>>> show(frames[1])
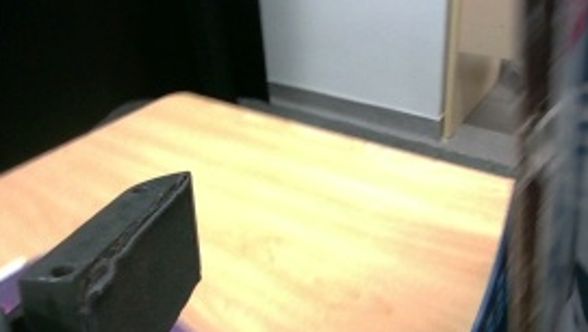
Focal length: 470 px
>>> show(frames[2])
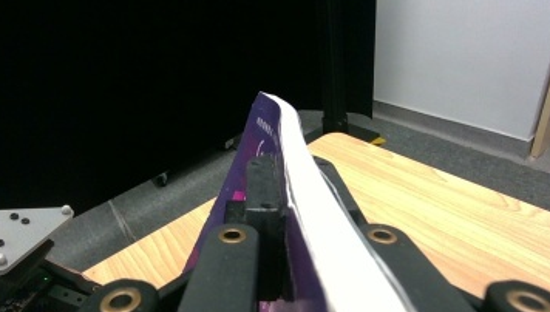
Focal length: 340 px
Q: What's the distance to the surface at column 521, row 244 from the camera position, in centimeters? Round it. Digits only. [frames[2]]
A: 35
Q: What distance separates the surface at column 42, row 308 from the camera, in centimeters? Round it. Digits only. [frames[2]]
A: 22
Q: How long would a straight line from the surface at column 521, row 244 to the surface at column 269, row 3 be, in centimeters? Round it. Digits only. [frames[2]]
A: 135
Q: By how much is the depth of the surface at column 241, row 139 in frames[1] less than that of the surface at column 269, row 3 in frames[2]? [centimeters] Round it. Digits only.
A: 92
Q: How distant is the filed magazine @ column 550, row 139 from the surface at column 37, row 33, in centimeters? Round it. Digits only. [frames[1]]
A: 156
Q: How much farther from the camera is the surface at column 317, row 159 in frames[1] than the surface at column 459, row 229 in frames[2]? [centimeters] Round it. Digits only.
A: 10
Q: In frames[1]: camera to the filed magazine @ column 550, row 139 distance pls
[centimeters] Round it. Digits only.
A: 8
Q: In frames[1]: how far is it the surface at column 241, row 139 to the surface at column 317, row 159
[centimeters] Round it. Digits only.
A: 10
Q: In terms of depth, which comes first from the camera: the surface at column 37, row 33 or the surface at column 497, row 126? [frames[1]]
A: surface at column 37, row 33
